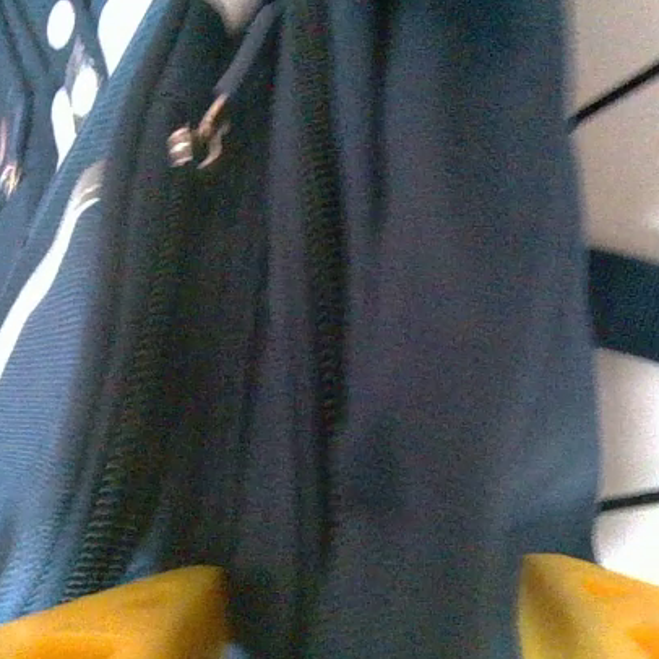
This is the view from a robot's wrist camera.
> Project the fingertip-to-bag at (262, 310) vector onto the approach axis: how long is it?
26 millimetres
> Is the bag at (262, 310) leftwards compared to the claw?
yep
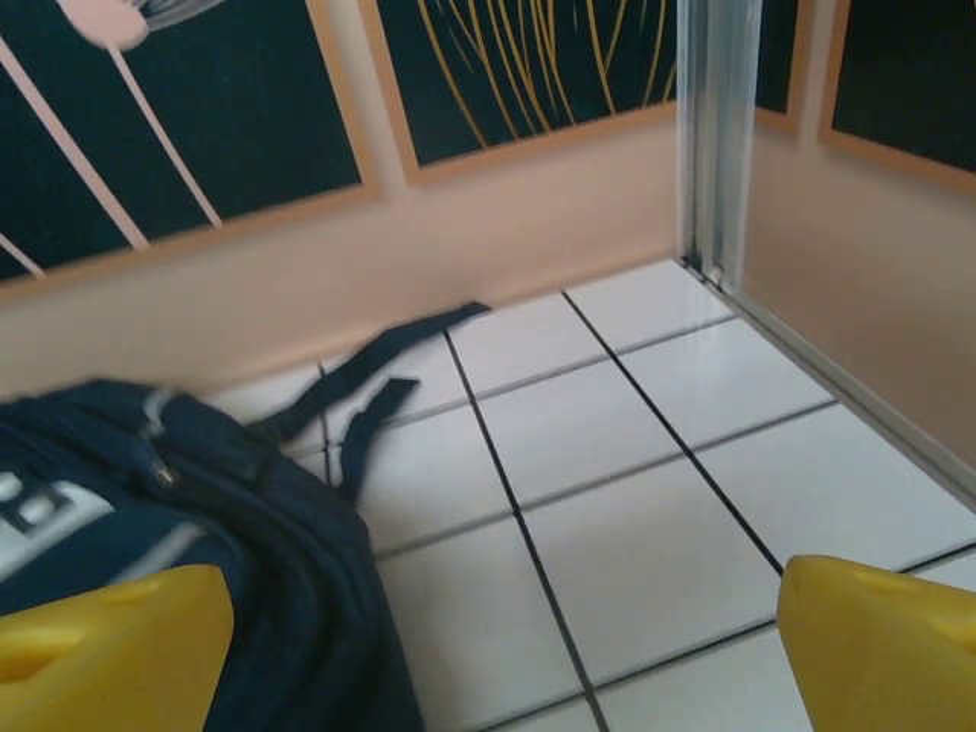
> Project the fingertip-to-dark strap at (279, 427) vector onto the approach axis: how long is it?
270 millimetres
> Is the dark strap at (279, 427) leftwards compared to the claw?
yep
